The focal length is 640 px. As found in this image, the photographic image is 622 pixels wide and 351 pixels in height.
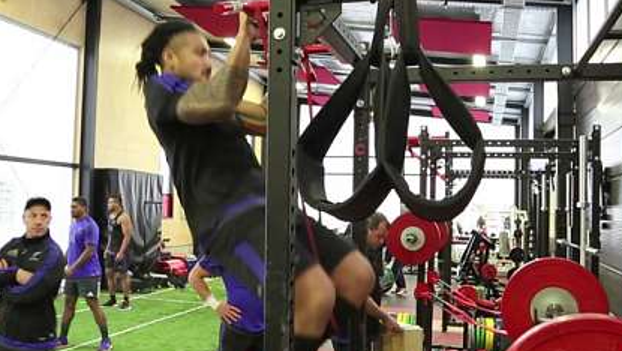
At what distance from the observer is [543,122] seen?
1150 cm

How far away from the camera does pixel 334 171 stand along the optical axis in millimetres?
16208

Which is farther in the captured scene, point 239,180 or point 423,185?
point 423,185

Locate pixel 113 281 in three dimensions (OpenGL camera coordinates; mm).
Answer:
(-2511, -1341, -8006)

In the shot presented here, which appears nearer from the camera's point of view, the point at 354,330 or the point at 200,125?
the point at 200,125

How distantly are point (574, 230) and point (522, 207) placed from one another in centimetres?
586

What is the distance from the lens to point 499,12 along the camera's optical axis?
820 cm

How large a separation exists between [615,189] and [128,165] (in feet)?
25.1

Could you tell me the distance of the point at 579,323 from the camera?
1292 mm

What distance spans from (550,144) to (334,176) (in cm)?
1020

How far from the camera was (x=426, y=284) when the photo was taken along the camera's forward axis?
15.9ft

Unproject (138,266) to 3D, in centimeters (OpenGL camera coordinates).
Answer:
(-262, -138, -959)

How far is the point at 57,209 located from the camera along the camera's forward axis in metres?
8.99

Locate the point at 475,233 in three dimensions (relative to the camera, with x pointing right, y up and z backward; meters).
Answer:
(2.38, -0.83, -9.20)

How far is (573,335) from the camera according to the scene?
1292 mm

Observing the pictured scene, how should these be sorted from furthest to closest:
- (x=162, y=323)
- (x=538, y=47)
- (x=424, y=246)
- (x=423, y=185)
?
(x=538, y=47), (x=162, y=323), (x=423, y=185), (x=424, y=246)

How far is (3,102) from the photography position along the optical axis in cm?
788

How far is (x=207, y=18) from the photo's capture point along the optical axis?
8331 millimetres

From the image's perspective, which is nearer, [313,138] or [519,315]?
[313,138]

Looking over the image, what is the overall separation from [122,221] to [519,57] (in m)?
8.08

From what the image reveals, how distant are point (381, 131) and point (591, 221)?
4498mm

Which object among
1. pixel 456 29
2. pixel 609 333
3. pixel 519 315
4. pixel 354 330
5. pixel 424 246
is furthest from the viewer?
pixel 456 29

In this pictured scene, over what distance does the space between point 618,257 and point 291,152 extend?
5138 mm
